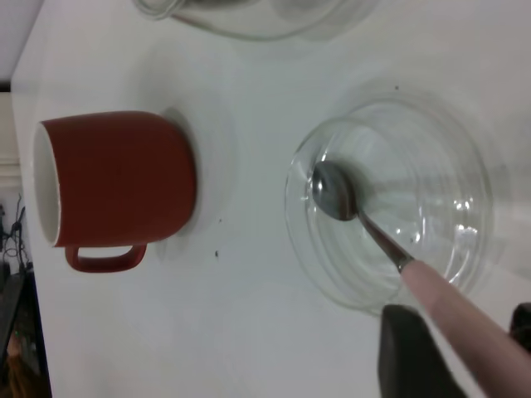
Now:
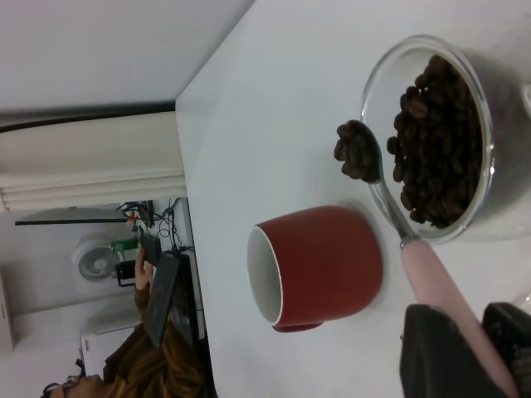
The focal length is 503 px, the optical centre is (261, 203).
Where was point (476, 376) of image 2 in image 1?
on the gripper
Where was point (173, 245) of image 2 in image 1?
[21, 263]
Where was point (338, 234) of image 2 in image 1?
[141, 134]
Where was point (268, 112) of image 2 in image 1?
[91, 48]
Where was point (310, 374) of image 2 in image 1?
[137, 346]
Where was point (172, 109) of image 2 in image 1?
[8, 91]
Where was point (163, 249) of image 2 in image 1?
[12, 272]
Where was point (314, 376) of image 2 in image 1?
[140, 346]
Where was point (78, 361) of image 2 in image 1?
out of view
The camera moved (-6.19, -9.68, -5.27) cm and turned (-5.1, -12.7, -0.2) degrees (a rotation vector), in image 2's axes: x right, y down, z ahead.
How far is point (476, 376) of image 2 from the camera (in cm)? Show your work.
Same point in image 1: it moves with the camera, so can't triangulate
Depth by eye ≈ 9.1 cm
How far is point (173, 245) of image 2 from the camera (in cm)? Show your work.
Same point in image 1: (21, 263)
Lens distortion: small
Without the rotation = (21, 263) rotated by (5.1, 12.7, 0.2) degrees = (148, 214)
Parallax in y = 214 - 245 = -31 px
Pixels from centre = 214 - 203 = 11 px
Depth = (focal length * move down - pixels from centre * move ahead) / parallax = (503 * (-9.68) - 11 * (-5.27)) / (-31) = (-4869.04 - (-57.97)) / (-31) = -4811.07 / (-31) = 155.2 cm
